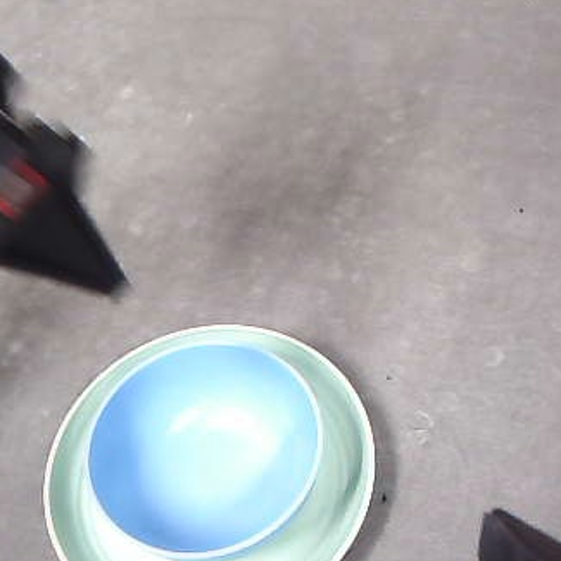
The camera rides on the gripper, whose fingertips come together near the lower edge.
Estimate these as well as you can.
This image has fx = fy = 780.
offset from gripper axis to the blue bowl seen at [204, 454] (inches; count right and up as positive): (0.3, -6.6)
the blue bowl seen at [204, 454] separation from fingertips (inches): 14.5
